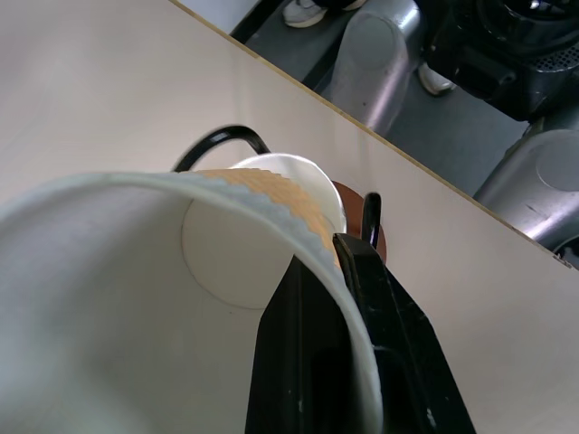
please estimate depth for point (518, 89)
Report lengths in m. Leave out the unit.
0.363

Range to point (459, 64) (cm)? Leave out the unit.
38.0

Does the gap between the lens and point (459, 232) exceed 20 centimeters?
yes

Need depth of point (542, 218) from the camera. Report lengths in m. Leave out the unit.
0.360

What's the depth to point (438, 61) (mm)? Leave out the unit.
394

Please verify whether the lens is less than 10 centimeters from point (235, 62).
no

